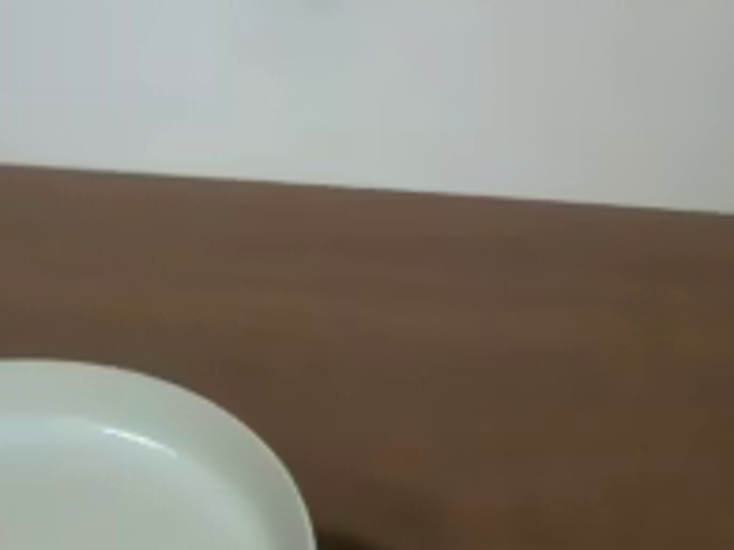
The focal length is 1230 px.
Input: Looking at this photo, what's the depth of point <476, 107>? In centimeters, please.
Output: 62.3 cm
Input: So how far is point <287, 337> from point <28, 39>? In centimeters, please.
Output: 23.4 cm
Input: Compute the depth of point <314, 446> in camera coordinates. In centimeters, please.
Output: 43.4 cm
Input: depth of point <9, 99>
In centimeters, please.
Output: 64.5 cm
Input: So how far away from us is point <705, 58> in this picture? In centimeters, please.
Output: 60.0 cm
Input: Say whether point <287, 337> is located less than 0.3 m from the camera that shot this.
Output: no
